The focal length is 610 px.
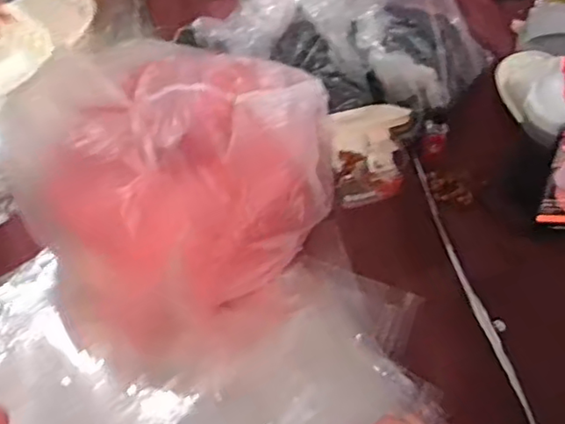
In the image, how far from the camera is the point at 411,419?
547 mm

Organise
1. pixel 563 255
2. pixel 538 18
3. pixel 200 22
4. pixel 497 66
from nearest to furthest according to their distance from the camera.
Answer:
1. pixel 563 255
2. pixel 200 22
3. pixel 497 66
4. pixel 538 18

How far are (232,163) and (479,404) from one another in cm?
34.5

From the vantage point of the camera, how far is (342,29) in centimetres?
82.6

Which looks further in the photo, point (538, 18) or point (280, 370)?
point (538, 18)

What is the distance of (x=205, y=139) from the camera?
2.015ft

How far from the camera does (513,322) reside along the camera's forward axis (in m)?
0.658

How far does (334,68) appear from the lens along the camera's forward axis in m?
0.825

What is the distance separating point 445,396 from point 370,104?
0.383 m

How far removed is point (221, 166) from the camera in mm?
607

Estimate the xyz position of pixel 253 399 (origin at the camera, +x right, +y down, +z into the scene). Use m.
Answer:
(-0.025, 0.177, 0.588)

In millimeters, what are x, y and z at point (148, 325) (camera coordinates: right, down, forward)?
(-128, 110, 621)

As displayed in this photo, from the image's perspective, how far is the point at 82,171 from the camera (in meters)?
0.593

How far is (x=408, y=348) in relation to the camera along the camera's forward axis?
2.079ft

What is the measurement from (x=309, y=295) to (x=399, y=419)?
6.45 inches

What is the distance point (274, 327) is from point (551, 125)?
1.249 ft

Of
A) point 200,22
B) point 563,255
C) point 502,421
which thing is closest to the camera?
point 502,421

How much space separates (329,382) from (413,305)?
5.52 inches

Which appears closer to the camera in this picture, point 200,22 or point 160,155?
point 160,155

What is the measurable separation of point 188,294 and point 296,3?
18.00 inches

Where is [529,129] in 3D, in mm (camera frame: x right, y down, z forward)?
(295, -99, 694)

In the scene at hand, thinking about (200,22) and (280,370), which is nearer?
(280,370)

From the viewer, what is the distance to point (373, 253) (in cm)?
70.7
